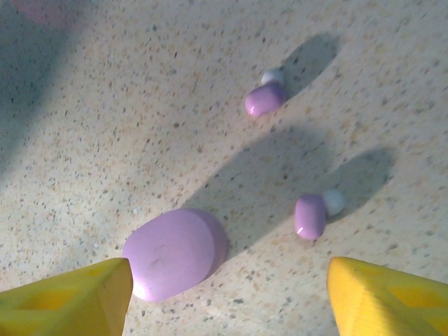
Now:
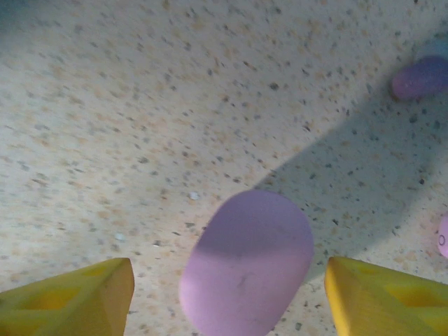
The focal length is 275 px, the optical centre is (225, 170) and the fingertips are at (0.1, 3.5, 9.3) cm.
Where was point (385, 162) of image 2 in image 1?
[256, 166]
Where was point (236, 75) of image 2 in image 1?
[153, 123]
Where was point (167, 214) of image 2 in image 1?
[121, 226]
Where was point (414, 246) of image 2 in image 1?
[286, 230]
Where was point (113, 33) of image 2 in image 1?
[84, 112]
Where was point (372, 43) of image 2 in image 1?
[237, 78]
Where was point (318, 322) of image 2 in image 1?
[223, 297]
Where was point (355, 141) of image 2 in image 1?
[233, 154]
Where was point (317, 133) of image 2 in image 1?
[206, 153]
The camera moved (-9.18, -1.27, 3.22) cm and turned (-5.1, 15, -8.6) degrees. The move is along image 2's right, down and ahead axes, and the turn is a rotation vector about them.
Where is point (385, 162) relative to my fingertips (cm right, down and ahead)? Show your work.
Match in image 1: (256, 166)
Lens distortion: small
With the camera's turn undone = (256, 166) rotated by (5.1, -15, 8.6) degrees = (186, 141)
Shift in x = 186 - 385 = -199 px
Pixels from centre = 186 - 225 = -39 px
Depth = (focal length * move right - pixels from centre * move ahead) / shift = (275 * (-9.18) - (-39) * 3.22) / (-199) = (-2524.5 - (-125.58)) / (-199) = -2398.92 / (-199) = 12.1 cm
Right of the camera = (x - centre x) * depth / focal length = (385 - 225) * 12.1 / 275 = 7.0 cm
Down from the camera = (y - centre y) * depth / focal length = (162 - 170) * 12.1 / 275 = -0.4 cm
Offset = (right, down, depth) - fingertips = (7.0, -0.4, 12.1) - (0.1, 3.5, 9.3) = (6.9, -3.9, 2.8) cm
If I closed now, would that point be between the fingertips? no
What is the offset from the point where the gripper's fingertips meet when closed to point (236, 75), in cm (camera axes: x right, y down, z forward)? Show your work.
Match in image 1: (153, 123)
Lens distortion: small
With the camera's turn undone = (153, 123) rotated by (5.1, -15, 8.6) degrees = (77, 73)
Shift in x = 77 - 236 = -159 px
Pixels from centre = 77 - 225 = -148 px
Depth = (focal length * move right - pixels from centre * move ahead) / shift = (275 * (-9.18) - (-148) * 3.22) / (-159) = (-2524.5 - (-476.56)) / (-159) = -2047.94 / (-159) = 12.9 cm
Right of the camera = (x - centre x) * depth / focal length = (236 - 225) * 12.9 / 275 = 0.5 cm
Down from the camera = (y - centre y) * depth / focal length = (75 - 170) * 12.9 / 275 = -4.5 cm
Offset = (right, down, depth) - fingertips = (0.5, -4.5, 12.9) - (0.1, 3.5, 9.3) = (0.4, -8.0, 3.6) cm
If I closed now, would that point be between the fingertips? no
